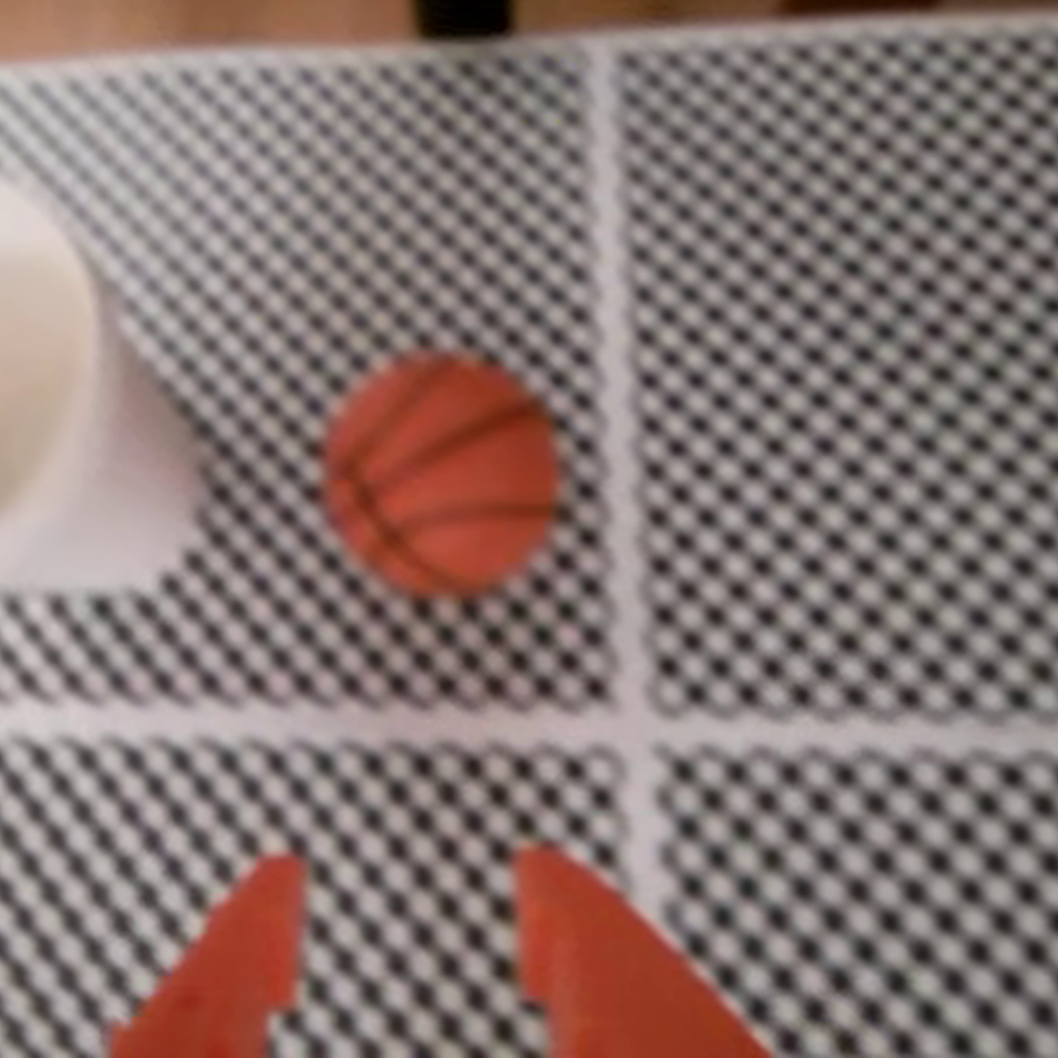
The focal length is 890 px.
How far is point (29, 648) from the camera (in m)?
0.255
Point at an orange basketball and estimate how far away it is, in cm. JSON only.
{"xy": [439, 491], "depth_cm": 19.5}
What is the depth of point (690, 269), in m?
0.262
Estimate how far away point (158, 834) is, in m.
0.239
